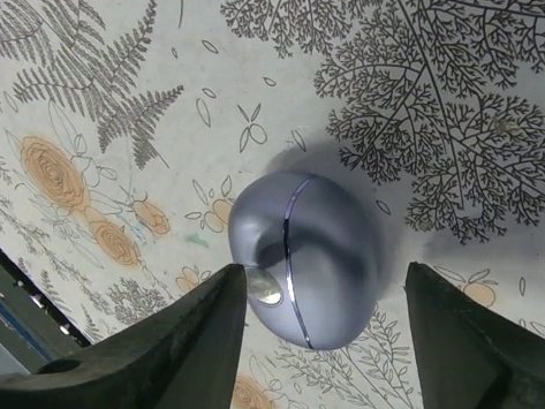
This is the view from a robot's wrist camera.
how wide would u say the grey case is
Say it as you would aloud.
Four centimetres
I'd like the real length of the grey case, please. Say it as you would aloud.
Six centimetres
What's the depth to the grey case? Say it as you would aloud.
Fifteen centimetres
